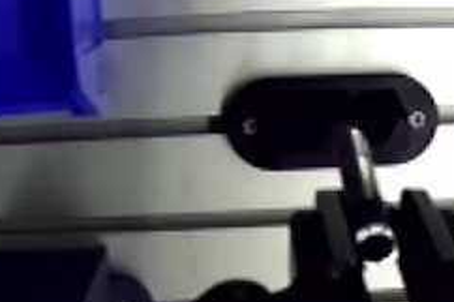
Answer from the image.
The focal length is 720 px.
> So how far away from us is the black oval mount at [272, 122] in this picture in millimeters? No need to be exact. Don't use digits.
Three hundred forty-three millimetres
